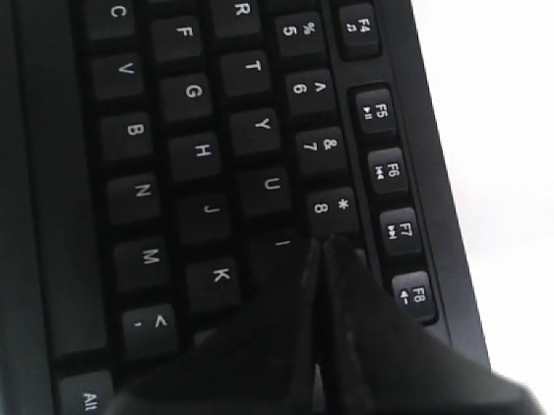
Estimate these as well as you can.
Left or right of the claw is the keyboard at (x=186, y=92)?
left
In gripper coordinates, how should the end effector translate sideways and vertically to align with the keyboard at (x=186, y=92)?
left by 4 centimeters; up by 4 centimeters
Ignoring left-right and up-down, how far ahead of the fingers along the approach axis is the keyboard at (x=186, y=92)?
5 centimeters
